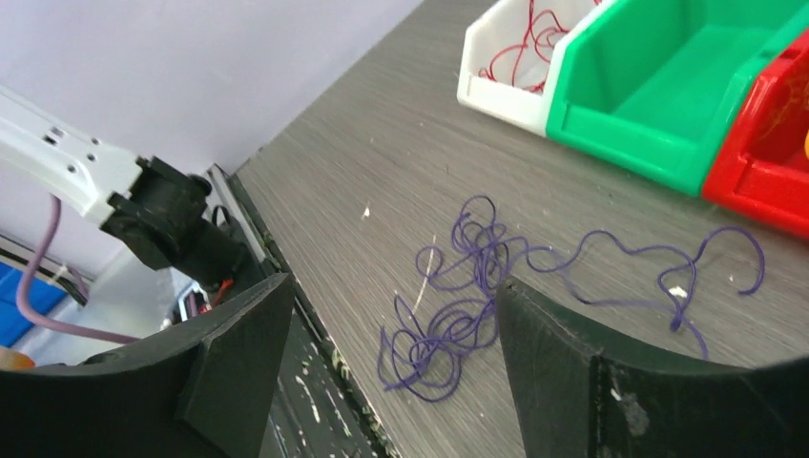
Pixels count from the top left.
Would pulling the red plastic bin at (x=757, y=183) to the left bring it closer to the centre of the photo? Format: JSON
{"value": "yes"}
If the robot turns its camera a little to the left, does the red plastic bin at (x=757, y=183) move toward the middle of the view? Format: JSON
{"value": "no"}
